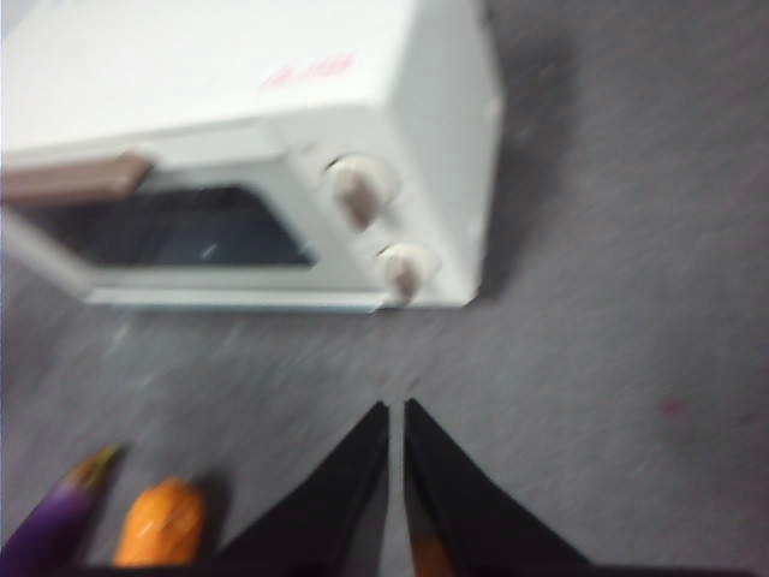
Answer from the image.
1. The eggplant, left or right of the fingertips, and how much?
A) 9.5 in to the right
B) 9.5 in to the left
B
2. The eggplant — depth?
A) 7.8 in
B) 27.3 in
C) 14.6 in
C
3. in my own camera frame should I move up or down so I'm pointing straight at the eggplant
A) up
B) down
B
